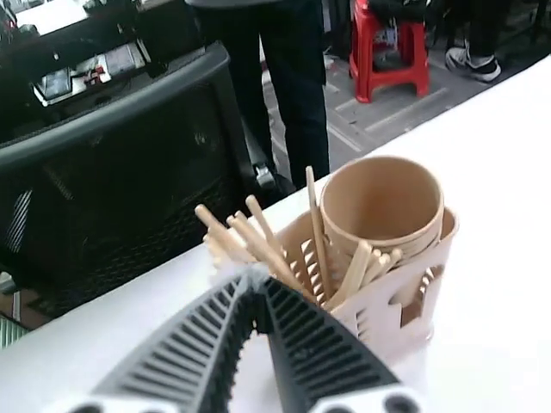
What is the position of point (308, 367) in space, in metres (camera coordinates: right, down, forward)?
(0.008, 0.038, 0.092)

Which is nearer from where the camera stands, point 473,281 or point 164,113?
point 473,281

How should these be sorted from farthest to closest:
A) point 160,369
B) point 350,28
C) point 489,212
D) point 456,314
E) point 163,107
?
point 350,28 > point 163,107 > point 489,212 > point 456,314 > point 160,369

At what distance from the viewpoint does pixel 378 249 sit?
0.221m

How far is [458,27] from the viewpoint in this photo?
81.56 inches

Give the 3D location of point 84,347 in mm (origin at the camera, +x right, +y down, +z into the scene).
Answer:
(-206, 152, 421)

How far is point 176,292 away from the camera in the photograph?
445 millimetres

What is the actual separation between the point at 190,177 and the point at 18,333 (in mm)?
718

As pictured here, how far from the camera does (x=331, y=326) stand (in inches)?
4.09

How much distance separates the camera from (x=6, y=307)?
1.020 m

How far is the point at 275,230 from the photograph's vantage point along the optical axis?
18.86 inches

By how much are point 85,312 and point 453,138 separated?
510 mm

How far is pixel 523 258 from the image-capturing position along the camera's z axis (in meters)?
0.385

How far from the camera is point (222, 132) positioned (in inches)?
26.69

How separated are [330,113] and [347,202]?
1.717m

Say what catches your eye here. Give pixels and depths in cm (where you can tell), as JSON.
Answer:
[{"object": "paper cups", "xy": [384, 203], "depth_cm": 28.9}, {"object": "wooden chopsticks", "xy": [259, 237]}]

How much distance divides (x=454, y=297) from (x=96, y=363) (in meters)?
0.366
